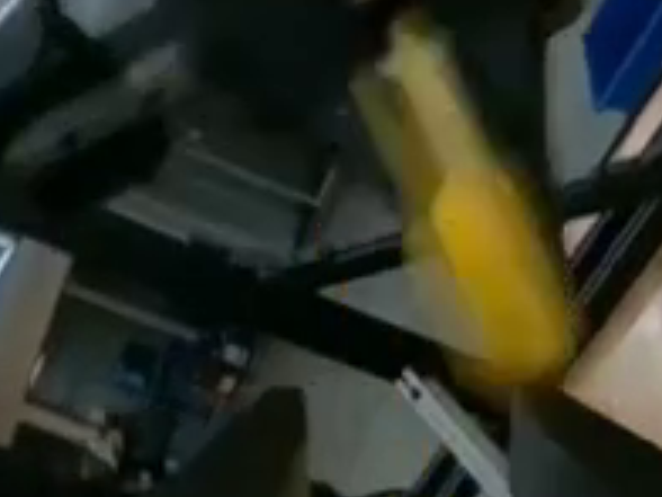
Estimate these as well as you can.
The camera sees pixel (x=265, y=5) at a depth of 19.2 centimetres.
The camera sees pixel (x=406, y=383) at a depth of 82.7 centimetres.
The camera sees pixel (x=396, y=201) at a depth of 19.6 centimetres.
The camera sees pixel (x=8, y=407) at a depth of 502.3 centimetres.
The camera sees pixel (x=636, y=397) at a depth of 69.5 centimetres.
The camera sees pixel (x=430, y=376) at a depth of 82.4 centimetres.
